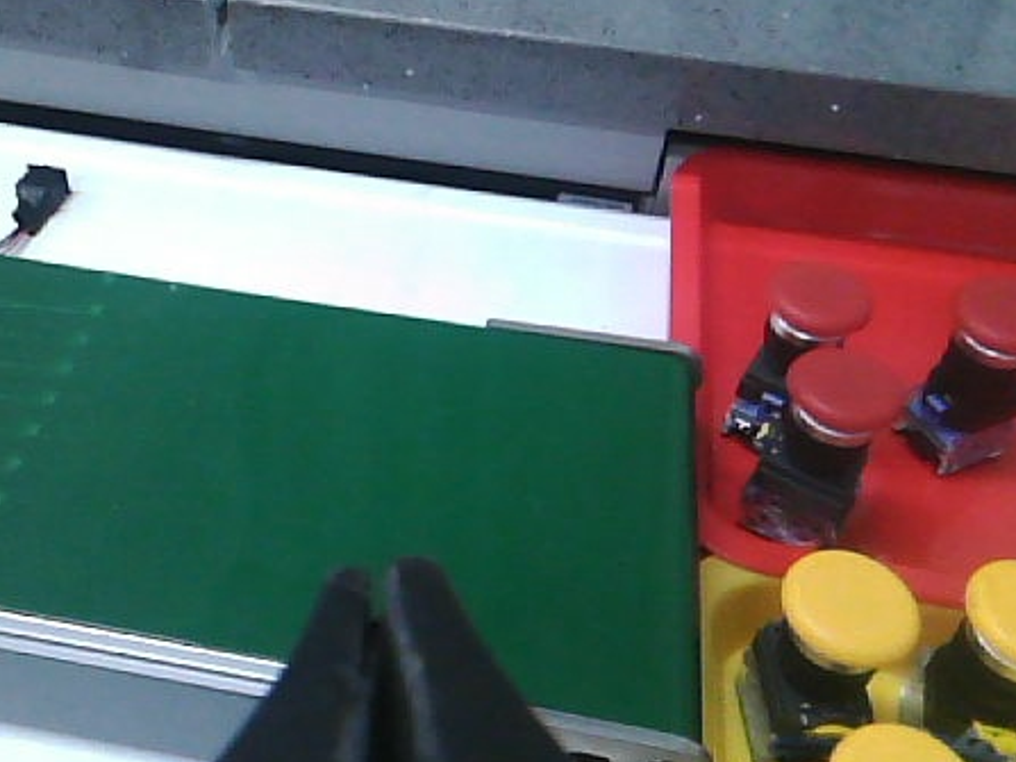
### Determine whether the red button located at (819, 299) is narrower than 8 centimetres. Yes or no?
yes

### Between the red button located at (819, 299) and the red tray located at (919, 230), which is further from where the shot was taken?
the red tray

